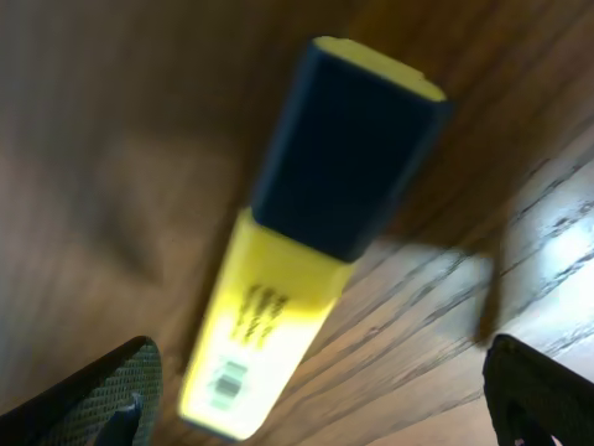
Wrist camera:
<question>Locate the marker with one point.</question>
<answer><322, 212></answer>
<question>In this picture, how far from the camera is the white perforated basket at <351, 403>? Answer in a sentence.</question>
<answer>I can't tell, because I don't see any white perforated basket.</answer>
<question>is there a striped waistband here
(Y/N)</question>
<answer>N</answer>
<question>Tell me the distance from the viewpoint to the spot at pixel <251, 317>. Tell me briefly.</question>
<answer>The depth is 0.089 metres.</answer>
<question>The spot at pixel <246, 86> from the spot at pixel <402, 260>, distance? Tell me briefly.</question>
<answer>It's about 0.050 metres.</answer>
